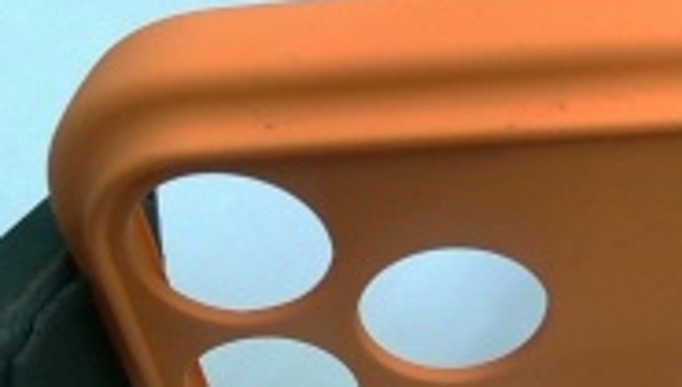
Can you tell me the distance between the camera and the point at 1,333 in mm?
68

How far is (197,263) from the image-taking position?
276 millimetres

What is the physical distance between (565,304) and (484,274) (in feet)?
0.76

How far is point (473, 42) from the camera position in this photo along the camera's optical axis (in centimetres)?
6.1

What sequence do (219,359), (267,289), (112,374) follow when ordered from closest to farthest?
1. (112,374)
2. (219,359)
3. (267,289)

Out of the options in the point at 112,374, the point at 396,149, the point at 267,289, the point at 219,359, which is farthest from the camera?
the point at 267,289

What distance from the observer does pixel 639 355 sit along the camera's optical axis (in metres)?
0.08

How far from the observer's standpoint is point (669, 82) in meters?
0.06

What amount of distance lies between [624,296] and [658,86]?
21 millimetres

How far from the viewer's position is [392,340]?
26.9cm

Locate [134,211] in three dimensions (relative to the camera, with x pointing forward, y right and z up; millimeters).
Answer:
(70, -17, -1)

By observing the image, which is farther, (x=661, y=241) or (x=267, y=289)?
(x=267, y=289)

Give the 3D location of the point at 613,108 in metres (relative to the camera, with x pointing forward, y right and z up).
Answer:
(0.059, 0.021, 0.006)

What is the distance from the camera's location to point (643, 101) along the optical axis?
0.06 meters

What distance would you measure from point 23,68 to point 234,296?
5.32 inches

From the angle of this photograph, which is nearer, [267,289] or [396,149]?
[396,149]

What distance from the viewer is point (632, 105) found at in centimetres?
5.9

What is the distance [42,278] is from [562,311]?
0.05 metres

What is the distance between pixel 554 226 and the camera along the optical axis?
0.217 feet

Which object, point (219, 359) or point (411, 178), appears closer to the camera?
point (411, 178)

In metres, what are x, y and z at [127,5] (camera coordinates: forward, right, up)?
(0.370, -0.096, 0.086)

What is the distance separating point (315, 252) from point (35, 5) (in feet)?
0.57

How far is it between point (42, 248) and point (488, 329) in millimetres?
222
